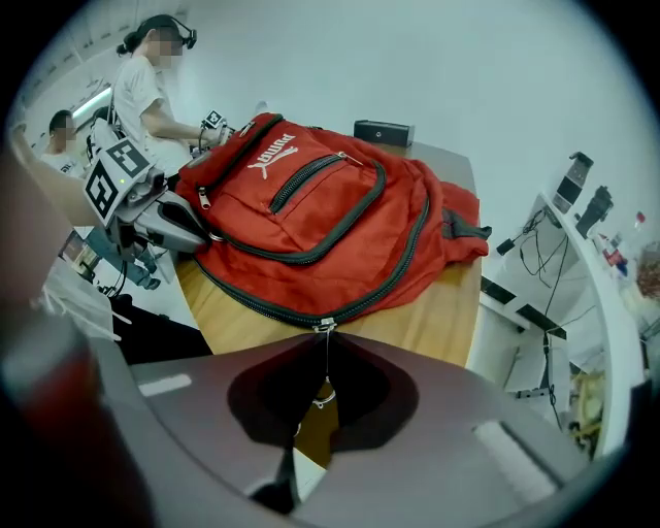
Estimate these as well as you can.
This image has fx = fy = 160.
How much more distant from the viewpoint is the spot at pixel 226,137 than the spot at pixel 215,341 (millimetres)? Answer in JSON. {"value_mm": 130}
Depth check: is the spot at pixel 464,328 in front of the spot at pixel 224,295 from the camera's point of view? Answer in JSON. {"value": true}
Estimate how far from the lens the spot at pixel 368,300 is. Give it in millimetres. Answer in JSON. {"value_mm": 129}
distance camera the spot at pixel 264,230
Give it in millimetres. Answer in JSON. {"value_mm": 155}
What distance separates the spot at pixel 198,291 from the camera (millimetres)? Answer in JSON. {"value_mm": 159}
